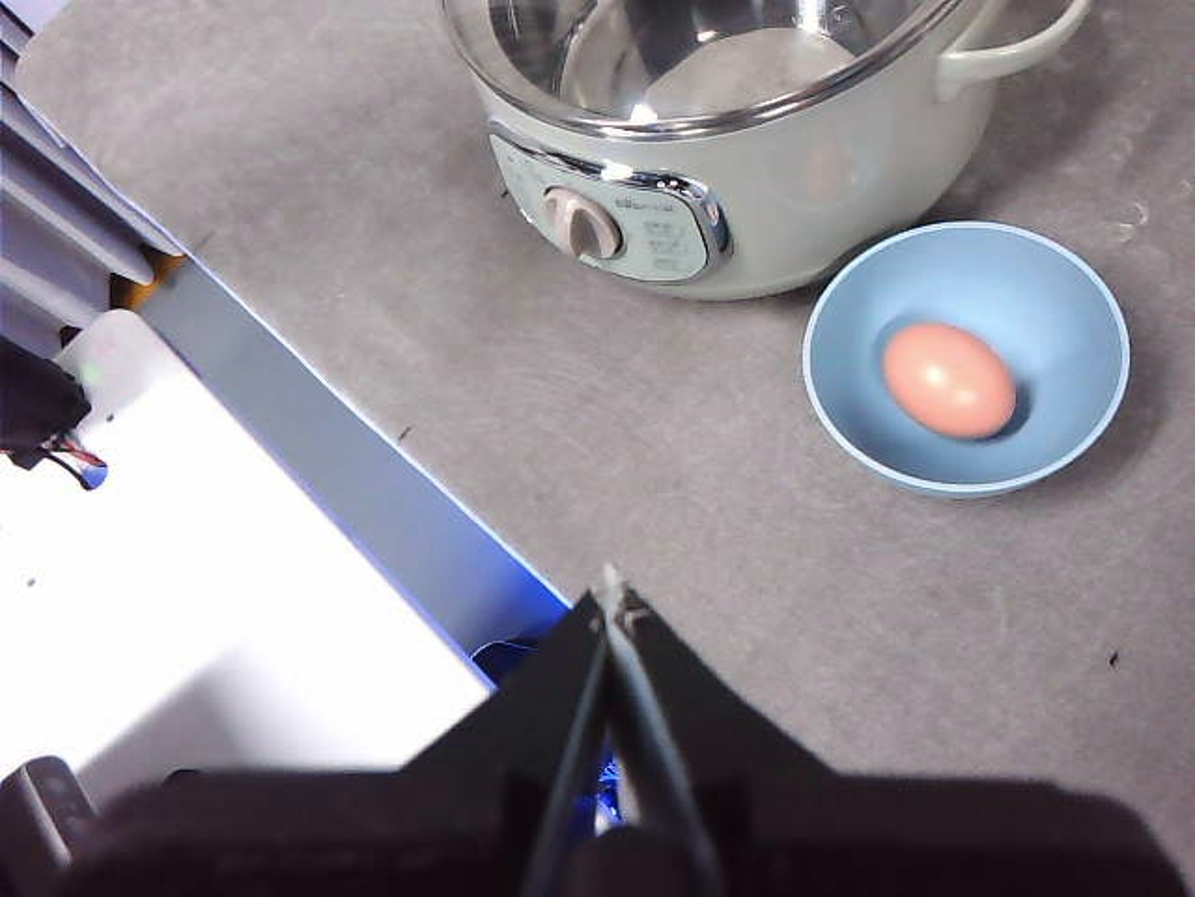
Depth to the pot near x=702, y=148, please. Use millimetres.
316 millimetres.
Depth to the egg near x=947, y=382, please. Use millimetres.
354 millimetres.
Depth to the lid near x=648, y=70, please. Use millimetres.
461 millimetres.
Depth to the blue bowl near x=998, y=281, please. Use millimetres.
368 millimetres.
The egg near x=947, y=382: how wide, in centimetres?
5.9 centimetres.
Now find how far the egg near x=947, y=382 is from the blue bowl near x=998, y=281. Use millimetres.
54 millimetres.
